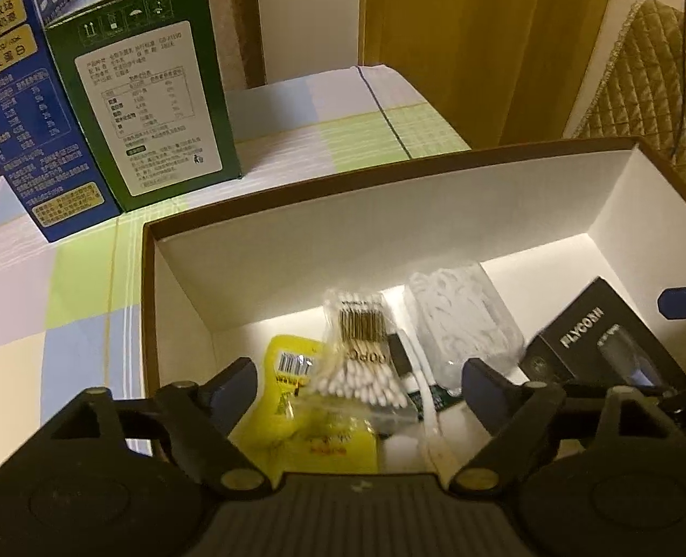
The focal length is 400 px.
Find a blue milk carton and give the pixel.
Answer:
(3, 85)

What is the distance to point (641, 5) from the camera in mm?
399

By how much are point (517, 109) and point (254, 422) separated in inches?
27.52

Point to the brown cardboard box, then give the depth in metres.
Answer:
(310,193), 0.197 metres

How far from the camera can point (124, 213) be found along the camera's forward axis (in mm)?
344

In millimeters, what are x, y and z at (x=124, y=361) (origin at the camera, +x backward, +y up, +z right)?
(-261, -62, -162)

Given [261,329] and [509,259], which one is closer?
[261,329]

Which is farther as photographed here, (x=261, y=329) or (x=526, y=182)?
(x=261, y=329)

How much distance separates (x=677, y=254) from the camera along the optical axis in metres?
0.219

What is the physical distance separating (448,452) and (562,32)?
2.301 feet

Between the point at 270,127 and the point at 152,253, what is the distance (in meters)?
0.277

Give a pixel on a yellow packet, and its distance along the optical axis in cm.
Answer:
(284,395), 23.8 cm

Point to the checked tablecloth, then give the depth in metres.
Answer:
[41,300], 0.288 metres

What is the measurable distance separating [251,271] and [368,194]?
0.267 ft

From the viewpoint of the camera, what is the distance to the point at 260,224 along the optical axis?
0.202 meters

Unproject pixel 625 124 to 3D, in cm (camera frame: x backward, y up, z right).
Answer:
(-52.4, 26.3, 48.3)

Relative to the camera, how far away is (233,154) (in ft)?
1.119

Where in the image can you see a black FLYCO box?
(607,349)

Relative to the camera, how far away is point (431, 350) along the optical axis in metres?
0.239

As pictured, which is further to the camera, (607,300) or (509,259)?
(509,259)

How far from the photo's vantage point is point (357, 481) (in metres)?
0.061

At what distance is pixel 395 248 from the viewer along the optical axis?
0.826ft
